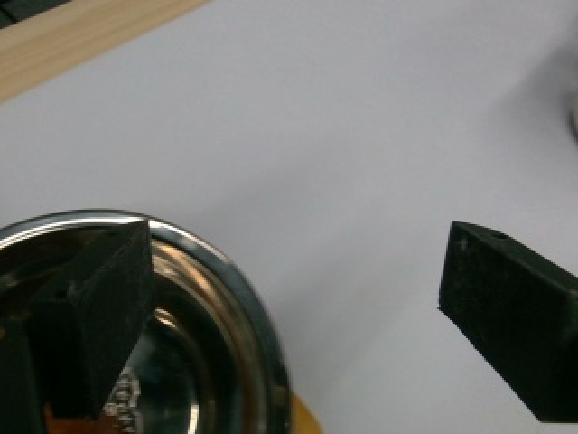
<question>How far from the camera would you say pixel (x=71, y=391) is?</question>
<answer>64 mm</answer>
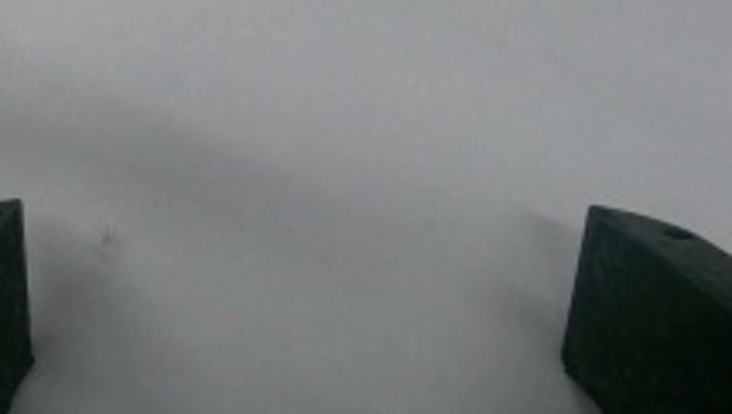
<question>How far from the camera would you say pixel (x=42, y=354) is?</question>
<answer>95 mm</answer>
